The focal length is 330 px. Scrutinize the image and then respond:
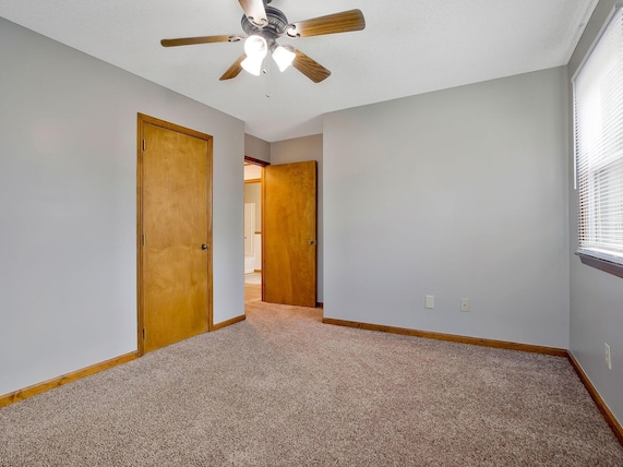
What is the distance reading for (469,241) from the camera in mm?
3192

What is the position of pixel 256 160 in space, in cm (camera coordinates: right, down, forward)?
(-82, -108, 485)

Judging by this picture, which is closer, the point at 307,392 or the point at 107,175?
the point at 307,392

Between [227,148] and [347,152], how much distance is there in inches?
55.7

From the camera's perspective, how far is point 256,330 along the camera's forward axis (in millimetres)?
3634

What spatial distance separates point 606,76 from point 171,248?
347 cm

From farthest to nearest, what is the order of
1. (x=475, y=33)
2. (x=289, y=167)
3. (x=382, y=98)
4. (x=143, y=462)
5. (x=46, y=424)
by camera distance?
(x=289, y=167)
(x=382, y=98)
(x=475, y=33)
(x=46, y=424)
(x=143, y=462)

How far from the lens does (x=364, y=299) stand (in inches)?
146

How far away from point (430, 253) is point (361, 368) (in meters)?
1.40

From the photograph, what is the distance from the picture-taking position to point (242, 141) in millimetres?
4117

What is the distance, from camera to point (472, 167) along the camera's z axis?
317 centimetres

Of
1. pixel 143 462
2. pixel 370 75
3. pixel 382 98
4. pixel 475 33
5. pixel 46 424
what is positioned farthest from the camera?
pixel 382 98

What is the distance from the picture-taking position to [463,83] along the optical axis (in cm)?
315

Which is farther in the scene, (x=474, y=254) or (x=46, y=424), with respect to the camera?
(x=474, y=254)

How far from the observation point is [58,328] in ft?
7.59

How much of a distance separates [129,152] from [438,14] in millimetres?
2573

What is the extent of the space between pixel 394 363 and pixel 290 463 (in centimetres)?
140

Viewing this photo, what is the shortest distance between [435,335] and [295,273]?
2140 mm

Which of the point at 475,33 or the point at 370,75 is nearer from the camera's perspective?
the point at 475,33

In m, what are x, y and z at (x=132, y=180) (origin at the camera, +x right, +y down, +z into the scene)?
(-1.57, -0.46, 2.82)

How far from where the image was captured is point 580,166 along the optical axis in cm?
246

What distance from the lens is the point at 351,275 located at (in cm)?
379

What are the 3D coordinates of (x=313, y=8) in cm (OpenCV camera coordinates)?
(1, -138, 200)
